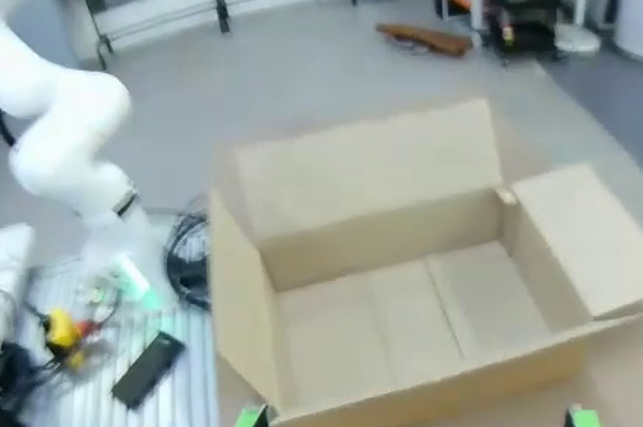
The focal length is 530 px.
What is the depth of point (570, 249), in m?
0.62
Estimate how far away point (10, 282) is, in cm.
91.9
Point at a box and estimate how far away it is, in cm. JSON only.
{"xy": [409, 275], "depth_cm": 75.3}
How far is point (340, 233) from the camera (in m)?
0.70
